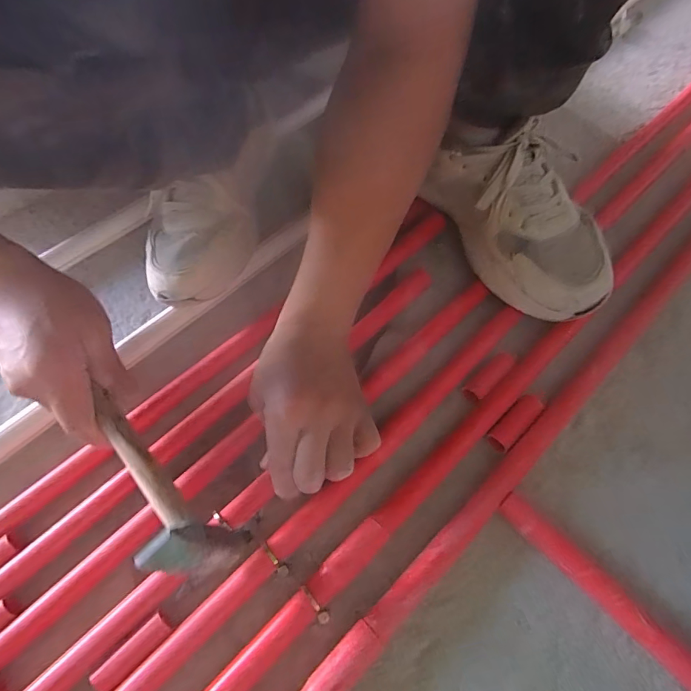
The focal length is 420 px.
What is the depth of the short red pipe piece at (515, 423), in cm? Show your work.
Edges: (538, 398), (494, 445)
True size ≈ 5.6 cm
Size in pixels = √((538 − 494)² + (445 − 398)²) = 64 px
Distance = focal length × true size / size in pixels = 420 × 5.6 / 64 = 36.8 cm
